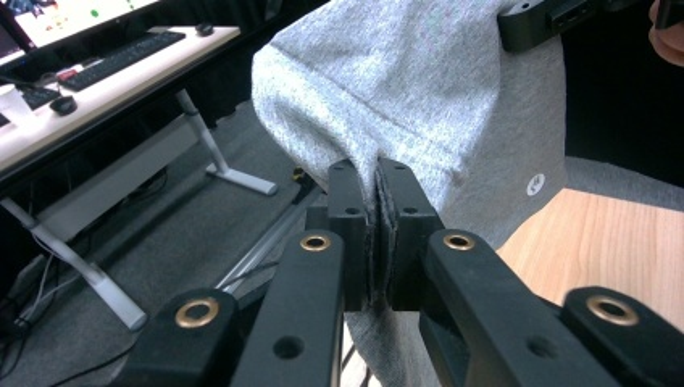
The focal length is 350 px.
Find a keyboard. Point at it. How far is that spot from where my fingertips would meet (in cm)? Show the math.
Where the fingertips would meet: at (373, 199), depth ≈ 11.2 cm
Keyboard: at (155, 42), depth ≈ 129.4 cm
Forward = object depth - fingertip depth = 129.4 - 11.2 = 118.2 cm
Right of the fingertips ≈ -70.5 cm
Down from the fingertips ≈ -56.5 cm
Straight-line distance = √(forward² + right² + down²) = √(118.2² + (-70.5)² + (-56.5)²) = 148.8 cm
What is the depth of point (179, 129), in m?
1.642
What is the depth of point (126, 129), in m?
1.795
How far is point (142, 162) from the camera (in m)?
1.529
